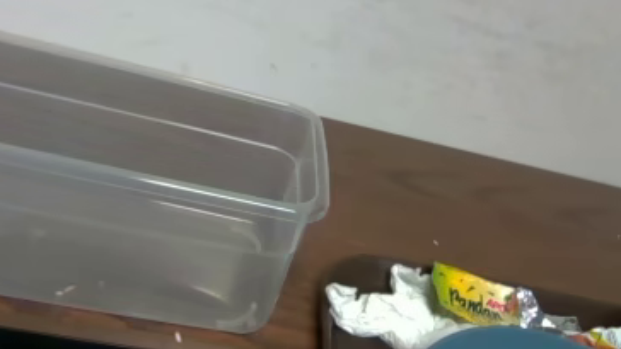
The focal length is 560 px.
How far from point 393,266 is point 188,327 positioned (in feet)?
0.495

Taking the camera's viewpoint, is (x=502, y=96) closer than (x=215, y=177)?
No

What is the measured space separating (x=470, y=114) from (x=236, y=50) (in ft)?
0.898

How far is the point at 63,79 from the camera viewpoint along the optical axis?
0.364 meters

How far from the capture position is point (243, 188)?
401 millimetres

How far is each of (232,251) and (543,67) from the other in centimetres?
47.5

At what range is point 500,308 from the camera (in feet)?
1.220

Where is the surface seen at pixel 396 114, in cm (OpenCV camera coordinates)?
(9.9, -6.8, 63.6)

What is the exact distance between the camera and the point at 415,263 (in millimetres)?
403

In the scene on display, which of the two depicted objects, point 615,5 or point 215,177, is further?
point 615,5

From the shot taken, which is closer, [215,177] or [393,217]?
[215,177]

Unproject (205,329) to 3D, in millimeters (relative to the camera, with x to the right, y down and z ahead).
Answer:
(-60, 89, 317)

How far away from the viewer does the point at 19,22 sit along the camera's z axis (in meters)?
0.568

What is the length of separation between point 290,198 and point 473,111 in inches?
13.82

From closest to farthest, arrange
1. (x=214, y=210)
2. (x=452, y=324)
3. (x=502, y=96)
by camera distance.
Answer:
(x=214, y=210), (x=452, y=324), (x=502, y=96)

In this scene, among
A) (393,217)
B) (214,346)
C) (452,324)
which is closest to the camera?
(214,346)

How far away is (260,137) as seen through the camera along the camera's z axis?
38.3cm

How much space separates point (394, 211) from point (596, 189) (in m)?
0.328

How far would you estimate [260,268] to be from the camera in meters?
0.291

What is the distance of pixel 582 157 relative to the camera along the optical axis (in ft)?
2.211

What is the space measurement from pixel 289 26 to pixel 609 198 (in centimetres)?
43.2

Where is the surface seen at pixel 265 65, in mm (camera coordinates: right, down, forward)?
(-48, -116, 600)

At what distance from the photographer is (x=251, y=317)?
316 mm
